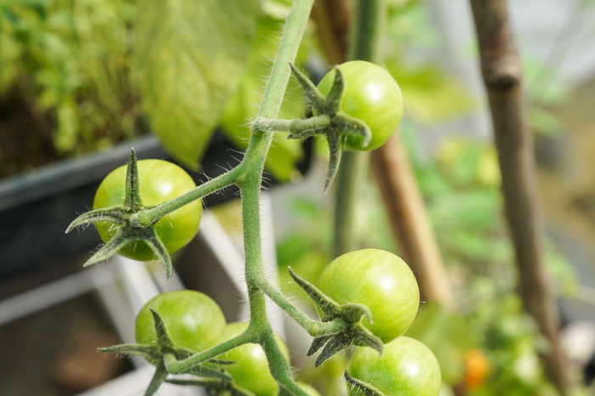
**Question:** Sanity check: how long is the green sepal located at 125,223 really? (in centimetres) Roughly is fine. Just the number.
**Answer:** 3

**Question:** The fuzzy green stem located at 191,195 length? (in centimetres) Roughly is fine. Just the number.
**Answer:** 3

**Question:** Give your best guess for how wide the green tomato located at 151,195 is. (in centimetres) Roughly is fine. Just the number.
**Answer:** 3

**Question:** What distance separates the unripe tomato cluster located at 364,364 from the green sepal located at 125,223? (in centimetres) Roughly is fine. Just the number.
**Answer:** 7

